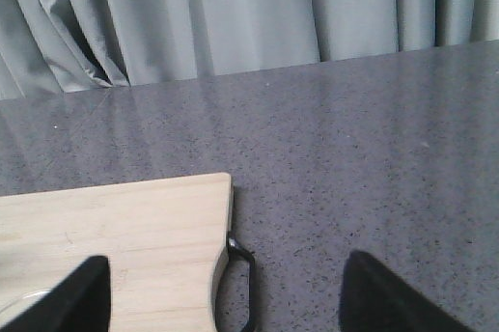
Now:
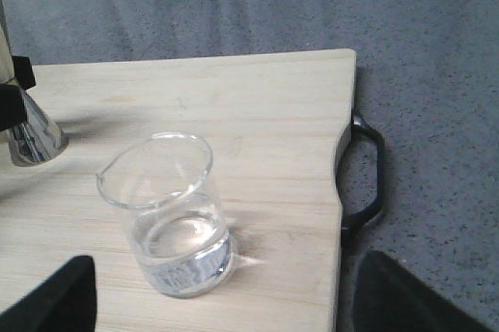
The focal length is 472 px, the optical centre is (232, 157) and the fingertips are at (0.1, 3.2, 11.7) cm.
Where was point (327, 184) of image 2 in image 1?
[204, 312]
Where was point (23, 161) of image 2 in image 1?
out of view
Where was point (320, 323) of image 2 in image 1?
out of view
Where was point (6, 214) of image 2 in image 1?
out of view
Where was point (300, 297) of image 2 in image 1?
out of view
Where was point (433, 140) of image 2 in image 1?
[298, 254]
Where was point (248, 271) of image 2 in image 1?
out of view
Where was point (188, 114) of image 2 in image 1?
[75, 249]
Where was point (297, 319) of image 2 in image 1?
out of view
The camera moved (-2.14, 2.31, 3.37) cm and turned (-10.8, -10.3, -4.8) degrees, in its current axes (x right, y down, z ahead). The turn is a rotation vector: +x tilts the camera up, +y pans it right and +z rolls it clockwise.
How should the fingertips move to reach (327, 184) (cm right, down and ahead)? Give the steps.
Match in image 1: (204, 312)
Lens distortion: small
Corrected for the turn = (204, 312) rotated by (10.8, 10.3, 4.8) degrees = (280, 219)
Disparity in x = 280 − 327 = -47 px
Pixels from centre = 280 − 232 = 48 px
Depth = (focal length × move right − pixels from centre × move ahead) ÷ disparity = (472 × (-2.14) − 48 × 3.37) ÷ (-47) = (-1010.08 − 161.76) ÷ (-47) = -1171.84 ÷ (-47) = 24.9 cm
Right of the camera = (x − centre x) × depth ÷ focal length = (327 − 232) × 24.9 ÷ 472 = 5.0 cm
Down from the camera = (y − centre y) × depth ÷ focal length = (184 − 157) × 24.9 ÷ 472 = 1.4 cm
Offset = (right, down, depth) − fingertips = (5.0, 1.4, 24.9) − (0.1, 3.2, 11.7) = (4.9, -1.8, 13.2) cm
Is that point where the fingertips would close? no
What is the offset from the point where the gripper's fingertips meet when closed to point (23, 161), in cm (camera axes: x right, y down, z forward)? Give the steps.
Match in image 1: out of view, so can't triangulate
Depth ≈ 32.4 cm
Right of the camera = (x − centre x) × depth ÷ focal length = (23 − 232) × 32.4 ÷ 472 = -14.3 cm
Down from the camera = (y − centre y) × depth ÷ focal length = (161 − 157) × 32.4 ÷ 472 = 0.3 cm
Offset = (right, down, depth) − fingertips = (-14.3, 0.3, 32.4) − (0.1, 3.2, 11.7) = (-14.4, -2.9, 20.7) cm
Is that point where the fingertips would close? no
